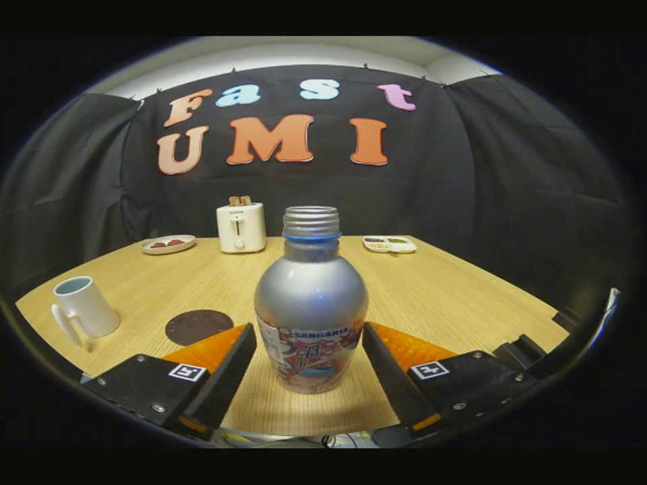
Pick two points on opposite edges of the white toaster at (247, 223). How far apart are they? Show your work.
Real span ~ 15.6 cm
Endpoints: (217, 227), (264, 222)
Span in pixels = sqrt((264 - 217)**2 + (227 - 222)**2) = 47 px
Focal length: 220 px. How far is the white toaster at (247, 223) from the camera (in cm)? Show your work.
Depth = focal length * real span / span in pixels = 220 * 15.6 / 47 = 73.0 cm
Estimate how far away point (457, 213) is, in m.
0.825
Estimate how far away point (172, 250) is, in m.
0.677
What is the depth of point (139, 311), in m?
0.280
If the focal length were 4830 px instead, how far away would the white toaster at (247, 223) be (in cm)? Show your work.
Depth = focal length * real span / span in pixels = 4830 * 15.6 / 47 = 1603.1 cm
